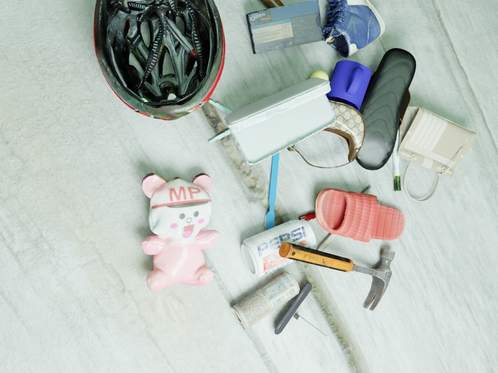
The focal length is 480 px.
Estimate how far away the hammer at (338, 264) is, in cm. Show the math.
Edges: (282, 244), (378, 303)
Actual size parallel to the image plane ≈ 23.0 cm
Apparent size = √((378 − 282)² + (303 − 244)²) = 113 px
Distance from the camera = focal length × actual size / apparent size = 480 × 23.0 / 113 = 97.7 cm
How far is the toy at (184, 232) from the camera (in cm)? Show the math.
Edges: (155, 173), (156, 290)
Actual size parallel to the image plane ≈ 21.6 cm
Apparent size = √((156 − 155)² + (290 − 173)²) = 117 px
Distance from the camera = focal length × actual size / apparent size = 480 × 21.6 / 117 = 88.6 cm
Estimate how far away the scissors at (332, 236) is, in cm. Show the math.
Edges: (299, 219), (371, 186)
Actual size parallel to the image plane ≈ 17.0 cm
Apparent size = √((371 − 299)² + (219 − 186)²) = 79 px
Distance from the camera = focal length × actual size / apparent size = 480 × 17.0 / 79 = 103.3 cm
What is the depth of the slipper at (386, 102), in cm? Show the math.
Edges: (403, 49), (363, 168)
Actual size parallel to the image plane ≈ 27.6 cm
Apparent size = √((403 − 363)² + (168 − 49)²) = 126 px
Distance from the camera = focal length × actual size / apparent size = 480 × 27.6 / 126 = 105.1 cm
